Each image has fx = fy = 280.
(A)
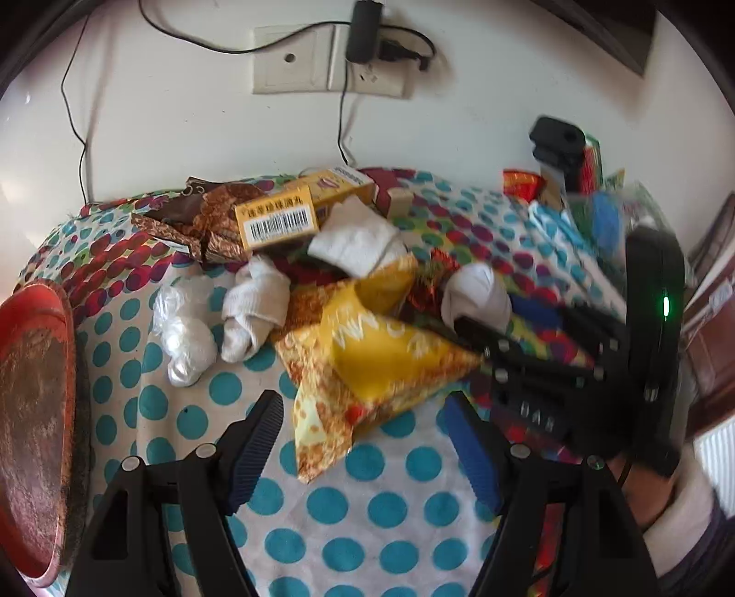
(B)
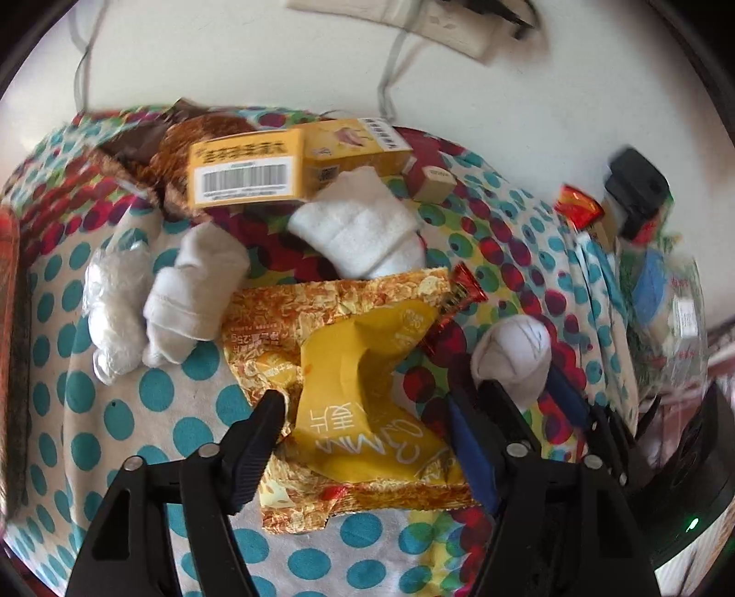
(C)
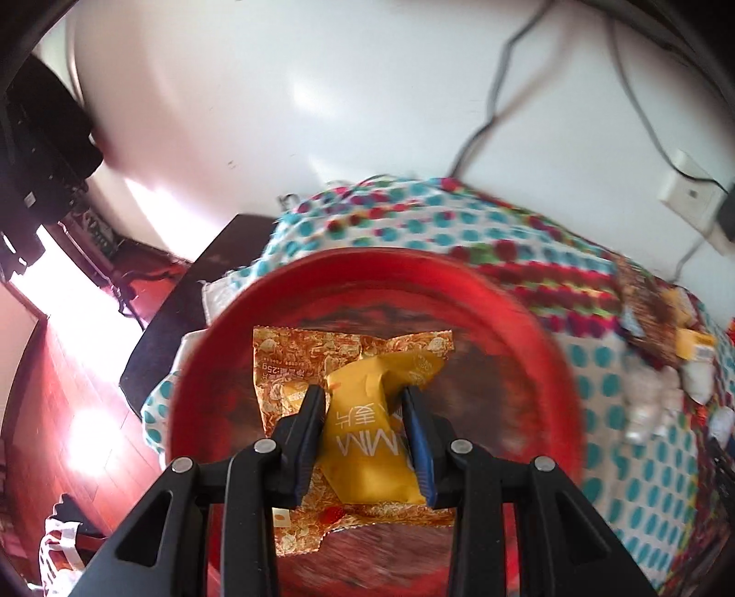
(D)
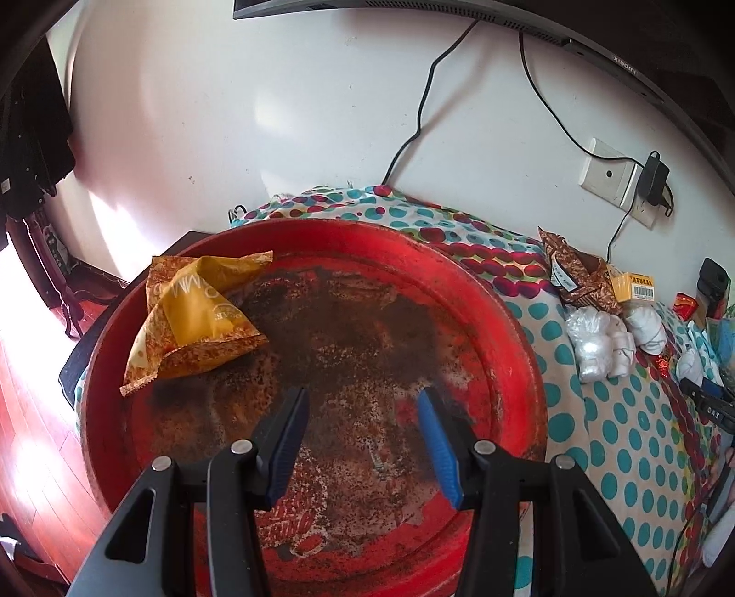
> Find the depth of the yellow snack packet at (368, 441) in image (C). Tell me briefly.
It's 9.8 cm away.
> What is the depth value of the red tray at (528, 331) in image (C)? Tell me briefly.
20.7 cm.
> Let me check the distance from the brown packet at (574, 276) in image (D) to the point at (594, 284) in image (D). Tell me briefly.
~2.6 cm
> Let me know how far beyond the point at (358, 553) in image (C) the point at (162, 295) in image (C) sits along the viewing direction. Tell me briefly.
91.9 cm more distance.
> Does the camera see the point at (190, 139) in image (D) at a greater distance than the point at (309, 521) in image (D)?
Yes.
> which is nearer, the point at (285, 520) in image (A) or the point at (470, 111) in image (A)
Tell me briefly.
Pretty sure it's the point at (285, 520) in image (A).
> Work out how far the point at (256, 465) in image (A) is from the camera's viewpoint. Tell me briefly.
7.8 cm, roughly.
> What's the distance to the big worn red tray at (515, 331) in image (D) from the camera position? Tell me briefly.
Depth: 19.0 cm.
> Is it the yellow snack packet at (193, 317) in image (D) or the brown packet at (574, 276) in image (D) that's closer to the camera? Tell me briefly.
The yellow snack packet, I think.
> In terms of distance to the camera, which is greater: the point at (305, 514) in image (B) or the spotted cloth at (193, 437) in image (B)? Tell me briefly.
It's the spotted cloth at (193, 437) in image (B).
